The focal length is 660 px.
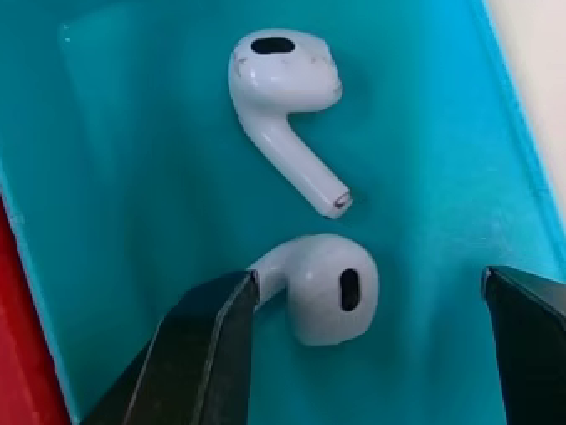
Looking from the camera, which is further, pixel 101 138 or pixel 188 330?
pixel 101 138

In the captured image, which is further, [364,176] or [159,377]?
[364,176]

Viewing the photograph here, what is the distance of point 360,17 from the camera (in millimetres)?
112

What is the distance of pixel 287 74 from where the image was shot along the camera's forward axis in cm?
9.8

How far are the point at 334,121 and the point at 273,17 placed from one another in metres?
0.021

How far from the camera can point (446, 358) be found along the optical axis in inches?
4.18

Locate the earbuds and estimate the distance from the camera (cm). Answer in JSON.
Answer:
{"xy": [327, 290], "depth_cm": 9.9}

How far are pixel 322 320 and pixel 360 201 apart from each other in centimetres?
2.2

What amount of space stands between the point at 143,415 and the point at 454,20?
0.081 m

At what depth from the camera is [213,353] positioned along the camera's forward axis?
7.1 centimetres

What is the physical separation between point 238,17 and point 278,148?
2.7 centimetres

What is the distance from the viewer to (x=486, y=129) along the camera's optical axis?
0.355ft

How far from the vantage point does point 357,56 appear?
0.365 feet

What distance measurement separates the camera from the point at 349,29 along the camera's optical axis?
0.112m

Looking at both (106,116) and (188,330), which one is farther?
(106,116)

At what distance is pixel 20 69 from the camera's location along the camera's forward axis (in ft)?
0.331

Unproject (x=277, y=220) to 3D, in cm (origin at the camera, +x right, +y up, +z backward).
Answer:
(-0.1, -0.1, -11.2)

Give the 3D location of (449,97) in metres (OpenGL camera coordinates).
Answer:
(0.028, 0.019, -0.109)
